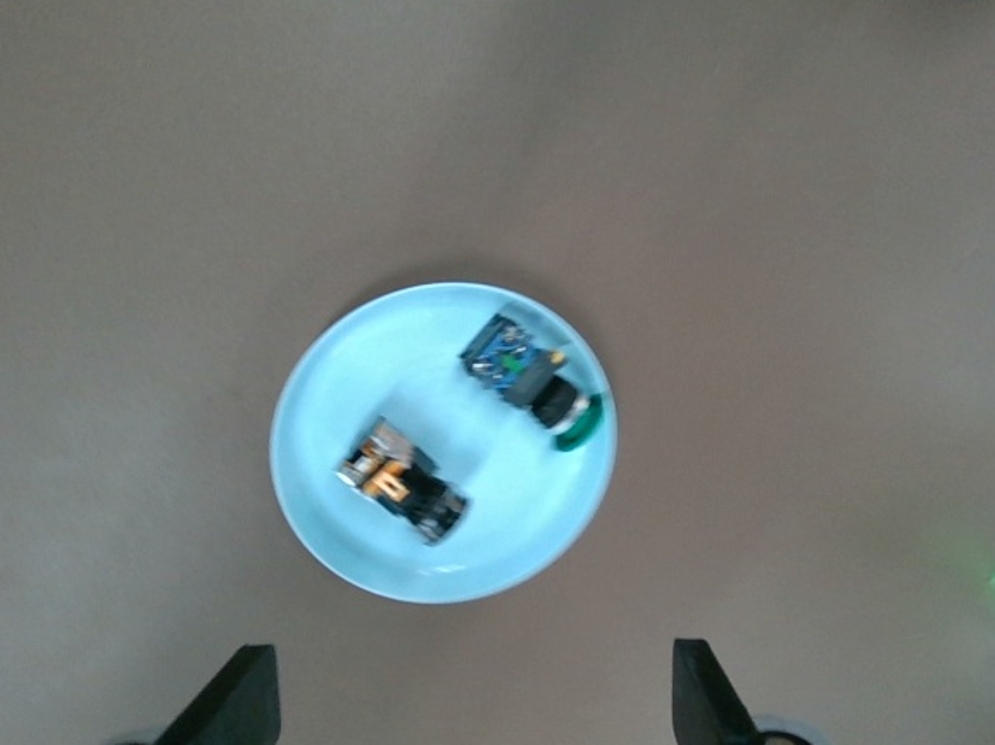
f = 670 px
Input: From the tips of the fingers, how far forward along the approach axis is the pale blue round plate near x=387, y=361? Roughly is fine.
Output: 8 inches
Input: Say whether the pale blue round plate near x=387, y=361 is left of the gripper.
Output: yes
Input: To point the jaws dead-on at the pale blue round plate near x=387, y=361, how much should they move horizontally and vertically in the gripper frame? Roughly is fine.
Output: 2 inches left; 3 inches up
